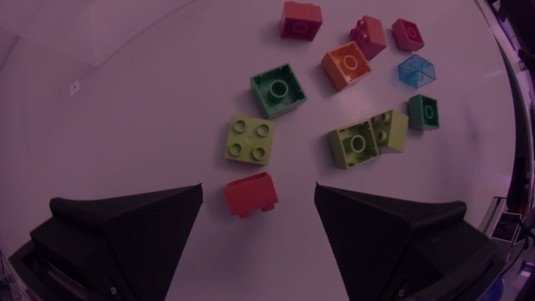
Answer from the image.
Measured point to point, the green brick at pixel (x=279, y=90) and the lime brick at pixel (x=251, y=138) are 2 inches apart.
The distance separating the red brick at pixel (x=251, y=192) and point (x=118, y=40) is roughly 8 inches.
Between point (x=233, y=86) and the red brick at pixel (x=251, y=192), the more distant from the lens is point (x=233, y=86).
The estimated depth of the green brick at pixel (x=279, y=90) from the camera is 6 inches.
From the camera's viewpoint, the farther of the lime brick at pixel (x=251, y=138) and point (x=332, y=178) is point (x=332, y=178).
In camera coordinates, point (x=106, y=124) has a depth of 6 inches.
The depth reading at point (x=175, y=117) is 6 inches.
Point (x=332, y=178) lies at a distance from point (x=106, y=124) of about 8 inches.
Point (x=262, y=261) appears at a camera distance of 6 inches.
